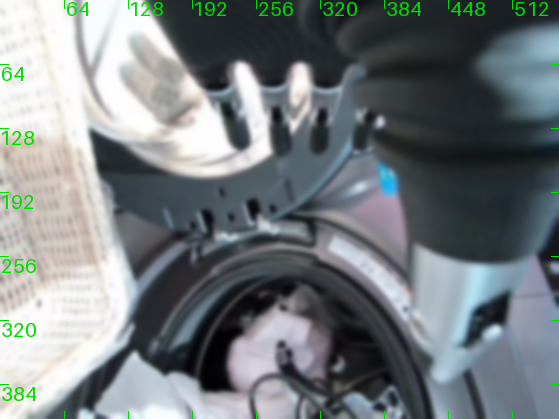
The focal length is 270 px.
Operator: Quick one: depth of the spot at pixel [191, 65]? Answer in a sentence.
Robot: In this image, the depth of the spot at pixel [191, 65] is roughly 8.7 centimeters.
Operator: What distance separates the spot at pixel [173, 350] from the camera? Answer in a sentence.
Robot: From where the picture was taken, the spot at pixel [173, 350] is about 40.4 centimeters away.
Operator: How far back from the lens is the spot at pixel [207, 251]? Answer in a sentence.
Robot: From the viewpoint of this photo, the spot at pixel [207, 251] is 38.1 centimeters away.
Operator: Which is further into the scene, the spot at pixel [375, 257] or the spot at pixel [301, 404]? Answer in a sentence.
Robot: As for the spot at pixel [375, 257] and the spot at pixel [301, 404], the farther away is the spot at pixel [301, 404].
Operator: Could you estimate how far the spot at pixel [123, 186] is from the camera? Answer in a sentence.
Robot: Looking through the camera, the spot at pixel [123, 186] is about 36.7 centimeters away.
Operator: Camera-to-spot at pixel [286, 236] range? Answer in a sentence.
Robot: From the viewpoint of this photo, the spot at pixel [286, 236] is 35.7 centimeters away.
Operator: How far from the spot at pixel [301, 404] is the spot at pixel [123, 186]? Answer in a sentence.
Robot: The distance from the spot at pixel [123, 186] to the spot at pixel [301, 404] is 37.9 centimeters.
